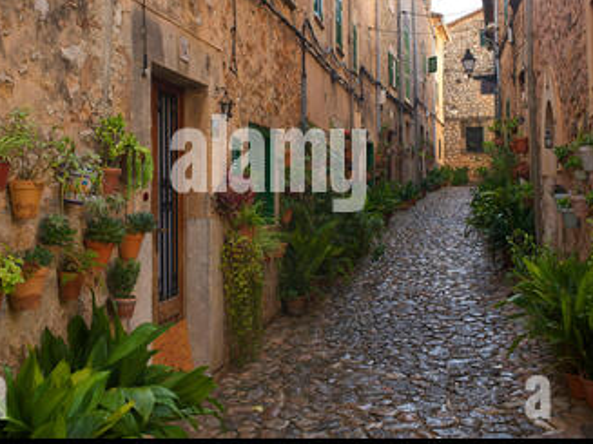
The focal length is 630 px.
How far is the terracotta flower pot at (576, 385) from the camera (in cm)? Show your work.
Edges: (573, 374), (578, 400)
Physical span ~ 18.3 cm
Span in the image = sqrt((578 - 573)**2 + (400 - 374)**2) = 26 px
Distance from the camera = focal length * physical span / span in the image = 630 * 18.3 / 26 = 443.4 cm
